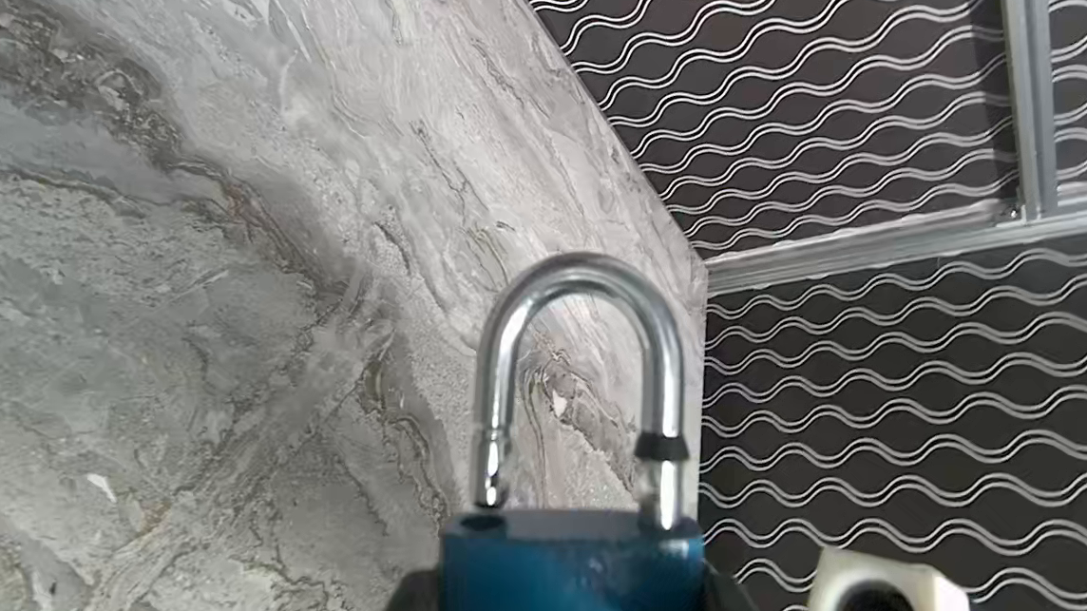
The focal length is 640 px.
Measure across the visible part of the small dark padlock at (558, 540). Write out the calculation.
Real size ≈ 3.6 cm
Edge pixels: (443, 540), (703, 541)
Size in pixels = √((703 − 443)² + (541 − 540)²) = 260 px
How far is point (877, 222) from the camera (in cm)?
82.0
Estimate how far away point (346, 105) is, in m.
0.396
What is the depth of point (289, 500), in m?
0.319
